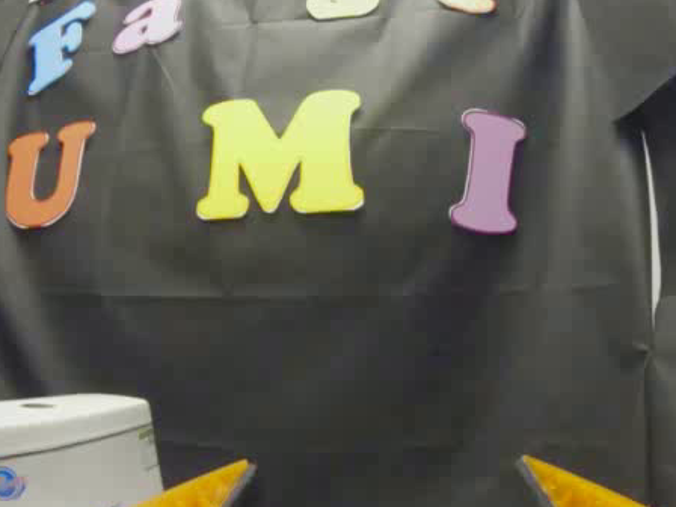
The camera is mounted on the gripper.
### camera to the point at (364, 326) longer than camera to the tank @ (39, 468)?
Yes

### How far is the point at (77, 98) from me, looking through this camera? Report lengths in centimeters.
121.9 centimeters

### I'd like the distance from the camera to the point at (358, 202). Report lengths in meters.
1.081 meters

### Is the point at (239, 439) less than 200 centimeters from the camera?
Yes

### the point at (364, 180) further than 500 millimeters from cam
Yes

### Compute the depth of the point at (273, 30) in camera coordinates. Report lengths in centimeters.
116.8 centimeters

